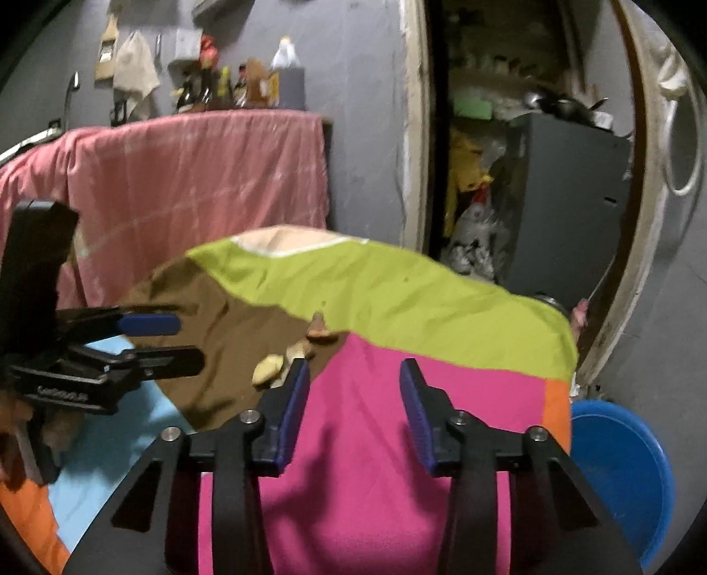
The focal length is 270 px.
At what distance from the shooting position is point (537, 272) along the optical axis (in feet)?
2.991

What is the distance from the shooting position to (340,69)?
550mm

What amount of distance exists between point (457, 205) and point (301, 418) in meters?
1.671

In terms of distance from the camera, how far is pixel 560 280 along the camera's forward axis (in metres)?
0.871

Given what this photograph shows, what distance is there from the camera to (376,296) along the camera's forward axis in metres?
0.286

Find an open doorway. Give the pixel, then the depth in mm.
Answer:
(522, 155), 812 mm

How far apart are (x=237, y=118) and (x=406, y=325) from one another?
0.444m

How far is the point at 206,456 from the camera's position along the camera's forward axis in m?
0.061

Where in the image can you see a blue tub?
(619,478)

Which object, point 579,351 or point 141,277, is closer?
point 141,277

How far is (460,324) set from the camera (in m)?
0.229

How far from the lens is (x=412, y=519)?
0.102 m

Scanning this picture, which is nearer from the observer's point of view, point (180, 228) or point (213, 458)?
point (213, 458)

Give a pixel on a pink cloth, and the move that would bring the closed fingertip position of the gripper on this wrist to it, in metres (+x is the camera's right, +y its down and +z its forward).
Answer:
[199,178], offset (-0.241, -0.223, 0.227)

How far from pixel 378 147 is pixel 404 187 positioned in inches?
5.20

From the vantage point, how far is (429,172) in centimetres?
68.2

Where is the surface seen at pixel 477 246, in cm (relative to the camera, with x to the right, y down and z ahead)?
(72.2, -28.0, 141.7)

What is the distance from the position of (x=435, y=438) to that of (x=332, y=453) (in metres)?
0.094

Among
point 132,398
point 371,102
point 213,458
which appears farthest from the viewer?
point 371,102

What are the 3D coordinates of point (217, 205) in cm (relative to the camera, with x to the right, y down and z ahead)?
(-22.7, -15.3, 40.4)
